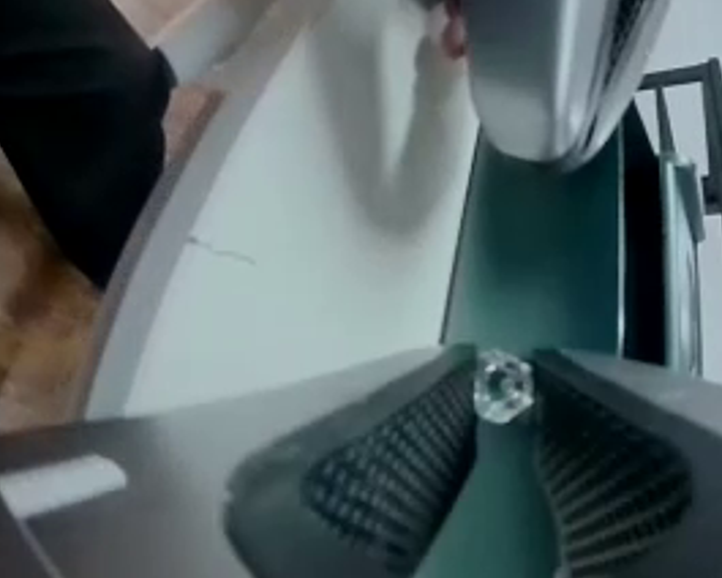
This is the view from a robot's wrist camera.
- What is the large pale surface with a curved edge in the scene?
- It is a white tabletop with a grey rim.
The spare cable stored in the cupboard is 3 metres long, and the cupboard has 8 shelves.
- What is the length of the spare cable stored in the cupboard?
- 3 metres
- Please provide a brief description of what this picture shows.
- A gripper with a clear, faceted object between its fingertips is positioned over a green surface beside a white tabletop, with a silver device above and a person in dark clothing to the left.
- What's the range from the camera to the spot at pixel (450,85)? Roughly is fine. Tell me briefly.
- The depth is 17 centimetres.
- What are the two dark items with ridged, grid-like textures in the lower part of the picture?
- They are the fingers of a gripper.
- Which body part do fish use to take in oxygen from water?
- Fish use their gills to take in oxygen from water.
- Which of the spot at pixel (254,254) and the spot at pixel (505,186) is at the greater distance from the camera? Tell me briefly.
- the spot at pixel (505,186)
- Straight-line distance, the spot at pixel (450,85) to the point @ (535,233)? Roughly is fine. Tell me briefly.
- Straight line: 8 centimetres.
